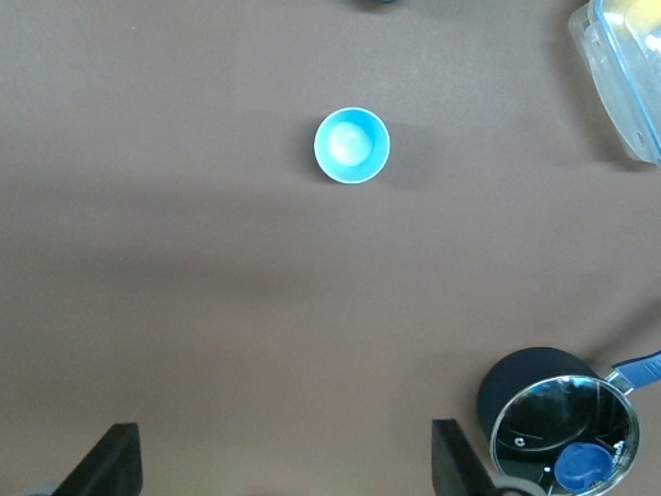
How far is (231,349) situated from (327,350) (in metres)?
0.127

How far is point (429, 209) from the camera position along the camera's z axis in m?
0.600

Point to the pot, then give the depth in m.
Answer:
(536,418), 0.573 m

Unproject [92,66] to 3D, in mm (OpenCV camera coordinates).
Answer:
(-277, -213, 569)

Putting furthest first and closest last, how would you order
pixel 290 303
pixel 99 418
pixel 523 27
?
pixel 99 418, pixel 290 303, pixel 523 27

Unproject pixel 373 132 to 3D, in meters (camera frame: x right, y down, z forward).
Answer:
(0.045, -0.121, 0.522)

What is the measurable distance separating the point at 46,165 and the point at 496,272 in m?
0.569

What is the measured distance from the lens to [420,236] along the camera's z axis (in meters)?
0.609

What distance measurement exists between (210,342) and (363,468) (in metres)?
0.277

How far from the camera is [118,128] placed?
58.5cm

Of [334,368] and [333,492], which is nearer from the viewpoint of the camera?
[334,368]

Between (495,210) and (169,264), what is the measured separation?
1.339ft

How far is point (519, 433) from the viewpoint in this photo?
578 mm

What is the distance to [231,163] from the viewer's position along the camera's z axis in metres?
0.593

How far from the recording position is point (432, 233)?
60.8cm

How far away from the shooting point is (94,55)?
1.856 feet

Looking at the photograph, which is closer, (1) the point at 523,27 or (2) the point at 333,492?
(1) the point at 523,27

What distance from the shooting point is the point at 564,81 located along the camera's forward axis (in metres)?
0.560
